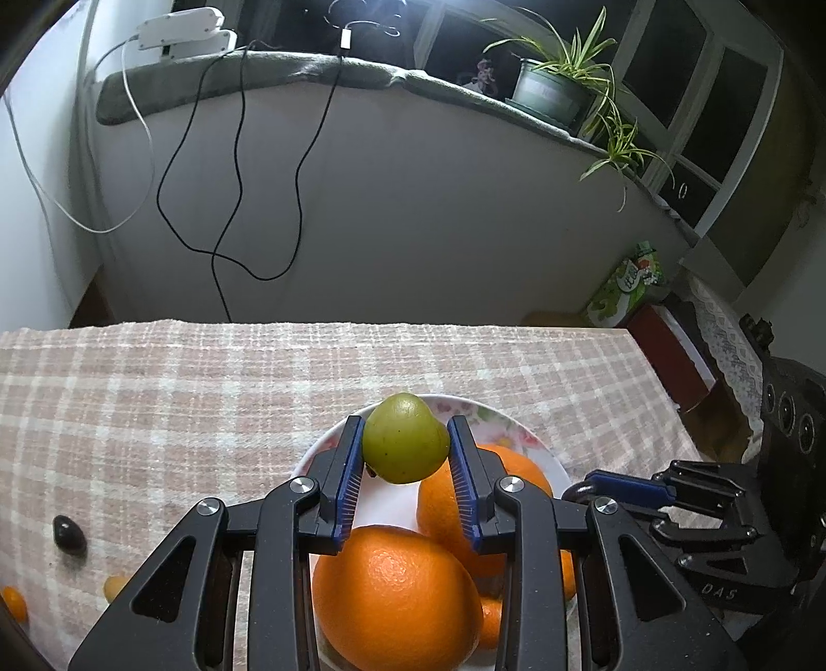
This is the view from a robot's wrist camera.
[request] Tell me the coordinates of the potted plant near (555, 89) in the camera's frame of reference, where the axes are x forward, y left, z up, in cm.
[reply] (38.2, -26.3, 45.1)
